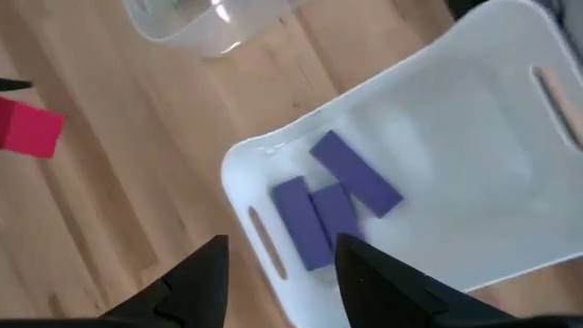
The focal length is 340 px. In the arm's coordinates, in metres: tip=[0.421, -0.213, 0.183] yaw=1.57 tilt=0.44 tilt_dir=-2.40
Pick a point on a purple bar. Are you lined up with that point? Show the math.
Purple bar: pixel (332, 203)
Spot straight below the gripper: (331, 203)
Offset right in the picture ≈ 0.002 m
Offset up in the picture ≈ 0.000 m
Picture right, in the arm's axes = (cos(yaw), sin(yaw)) = (cos(1.57), sin(1.57)) = (0.001, 1.000)
Picture up, in the arm's axes = (-sin(yaw), cos(yaw)) = (-1.000, 0.001)
Move = offset right × picture right + offset up × picture up = 0.002 × (0.001, 1.000) + 0.000 × (-1.000, 0.001) = (0.000, 0.002) m
Target = tip + move = (0.421, -0.213) + (0.000, 0.002) = (0.421, -0.211) m
Length of the move = √(0.000² + 0.002²) = 0.002 m
Lined up (within 0.02 m)? 0.002 < 0.02, so yes
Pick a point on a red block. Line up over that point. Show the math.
Red block: pixel (20, 127)
Spot straight below the gripper: (331, 203)
Offset right in the picture ≈ -0.192 m
Offset up in the picture ≈ 0.055 m
Picture right, in the arm's axes = (cos(yaw), sin(yaw)) = (cos(1.57), sin(1.57)) = (0.001, 1.000)
Picture up, in the arm's axes = (-sin(yaw), cos(yaw)) = (-1.000, 0.001)
Move = offset right × picture right + offset up × picture up = -0.192 × (0.001, 1.000) + 0.055 × (-1.000, 0.001) = (-0.055, -0.192) m
Target = tip + move = (0.421, -0.213) + (-0.055, -0.192) = (0.366, -0.405) m
Length of the move = √((-0.055)² + (-0.192)²) = 0.200 m
Already lined up (within 0.02 m)? 0.200 ≥ 0.02, so no
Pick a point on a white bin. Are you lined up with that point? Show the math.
White bin: pixel (451, 124)
Spot straight below the gripper: (331, 203)
Offset right in the picture ≈ 0.087 m
Offset up in the picture ≈ 0.060 m
Picture right, in the arm's axes = (cos(yaw), sin(yaw)) = (cos(1.57), sin(1.57)) = (0.001, 1.000)
Picture up, in the arm's axes = (-sin(yaw), cos(yaw)) = (-1.000, 0.001)
Move = offset right × picture right + offset up × picture up = 0.087 × (0.001, 1.000) + 0.060 × (-1.000, 0.001) = (-0.060, 0.087) m
Target = tip + move = (0.421, -0.213) + (-0.060, 0.087) = (0.361, -0.126) m
Length of the move = √((-0.060)² + 0.087²) = 0.106 m
Lined up (within 0.02 m)? 0.106 ≥ 0.02, so no
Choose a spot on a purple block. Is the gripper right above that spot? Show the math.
Purple block: pixel (363, 181)
Spot straight below the gripper: (331, 203)
Offset right in the picture ≈ 0.025 m
Offset up in the picture ≈ 0.017 m
Picture right, in the arm's axes = (cos(yaw), sin(yaw)) = (cos(1.57), sin(1.57)) = (0.001, 1.000)
Picture up, in the arm's axes = (-sin(yaw), cos(yaw)) = (-1.000, 0.001)
Move = offset right × picture right + offset up × picture up = 0.025 × (0.001, 1.000) + 0.017 × (-1.000, 0.001) = (-0.017, 0.025) m
Target = tip + move = (0.421, -0.213) + (-0.017, 0.025) = (0.404, -0.188) m
Length of the move = √((-0.017)² + 0.025²) = 0.030 m
Lined up (within 0.02 m)? 0.030 ≥ 0.02, so no
